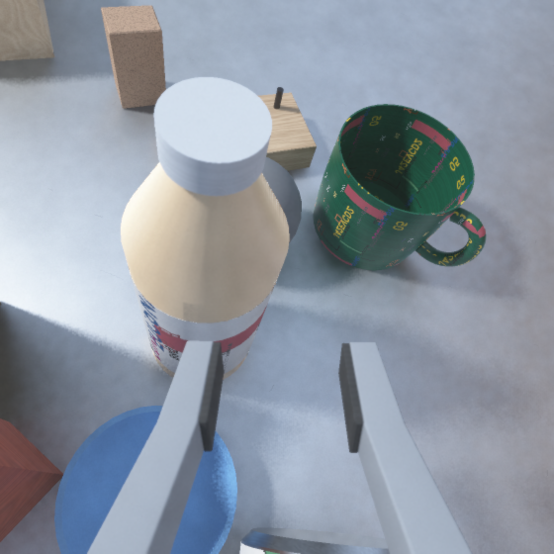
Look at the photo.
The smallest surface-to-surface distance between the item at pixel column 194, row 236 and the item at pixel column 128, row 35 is 163 mm.
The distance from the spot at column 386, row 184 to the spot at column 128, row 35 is 210 mm.
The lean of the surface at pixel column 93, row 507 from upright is 53 degrees.
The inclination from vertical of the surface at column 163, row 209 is 27 degrees.
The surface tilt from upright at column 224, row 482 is 30 degrees.
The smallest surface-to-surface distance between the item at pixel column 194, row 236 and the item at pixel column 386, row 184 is 74 mm.
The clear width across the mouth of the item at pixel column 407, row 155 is 84 mm.
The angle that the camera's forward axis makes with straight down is 29 degrees.
